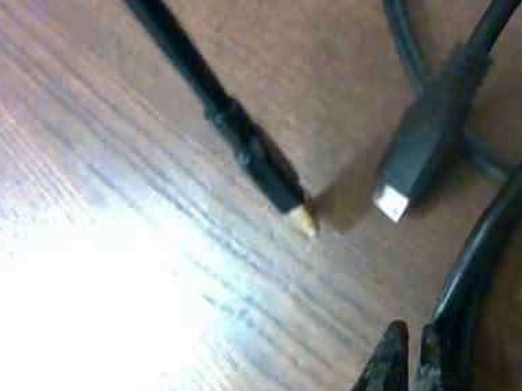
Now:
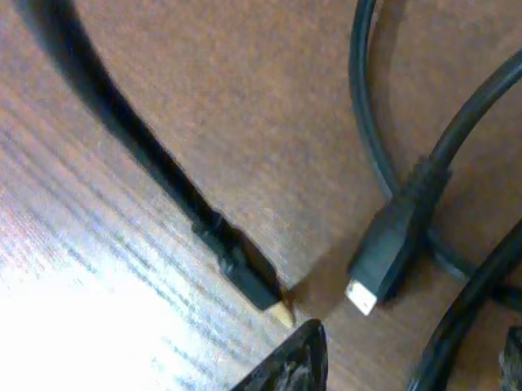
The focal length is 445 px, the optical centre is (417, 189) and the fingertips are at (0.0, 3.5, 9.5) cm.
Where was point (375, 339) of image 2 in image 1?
[405, 250]
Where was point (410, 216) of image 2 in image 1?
[446, 108]
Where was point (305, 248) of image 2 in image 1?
[329, 155]
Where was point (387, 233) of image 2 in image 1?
[420, 128]
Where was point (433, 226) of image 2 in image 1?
[471, 124]
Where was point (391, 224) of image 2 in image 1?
[424, 119]
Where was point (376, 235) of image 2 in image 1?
[407, 133]
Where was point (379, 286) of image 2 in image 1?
[410, 188]
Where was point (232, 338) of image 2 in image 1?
[254, 250]
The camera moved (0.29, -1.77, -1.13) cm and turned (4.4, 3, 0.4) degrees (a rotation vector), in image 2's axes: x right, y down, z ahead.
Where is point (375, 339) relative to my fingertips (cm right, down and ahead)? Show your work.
In image 1: (405, 250)
Lens distortion: small
With the camera's turn undone = (405, 250) rotated by (-4.4, -3, -0.4) degrees = (382, 286)
Parallax in y = 286 - 339 = -53 px
Pixels from centre = 286 - 189 = 97 px
Depth = (focal length * move down - pixels from centre * move ahead) / parallax = (445 * (-1.77) - 97 * (-1.13)) / (-53) = (-787.65 - (-109.61)) / (-53) = -678.04 / (-53) = 12.8 cm
Right of the camera = (x - centre x) * depth / focal length = (375 - 417) * 12.8 / 445 = -1.2 cm
Down from the camera = (y - centre y) * depth / focal length = (339 - 189) * 12.8 / 445 = 4.3 cm
From the fingertips = (right, down, depth) - fingertips = (-1.2, 4.3, 12.8) - (0.0, 3.5, 9.5) = (-1.2, 0.8, 3.3) cm
Would the fingertips close on that exact spot? no
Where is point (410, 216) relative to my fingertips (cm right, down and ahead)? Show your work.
In image 1: (446, 108)
Lens distortion: small
With the camera's turn undone = (446, 108) rotated by (-4.4, -3, -0.4) degrees = (422, 143)
Parallax in y = 143 - 216 = -73 px
Pixels from centre = 143 - 189 = -46 px
Depth = (focal length * move down - pixels from centre * move ahead) / parallax = (445 * (-1.77) - (-46) * (-1.13)) / (-73) = (-787.65 - 51.98) / (-73) = -839.63 / (-73) = 11.5 cm
Right of the camera = (x - centre x) * depth / focal length = (410 - 417) * 11.5 / 445 = -0.2 cm
Down from the camera = (y - centre y) * depth / focal length = (216 - 189) * 11.5 / 445 = 0.7 cm
From the fingertips = (right, down, depth) - fingertips = (-0.2, 0.7, 11.5) - (0.0, 3.5, 9.5) = (-0.2, -2.8, 2.0) cm
Would the fingertips close on that exact spot? no
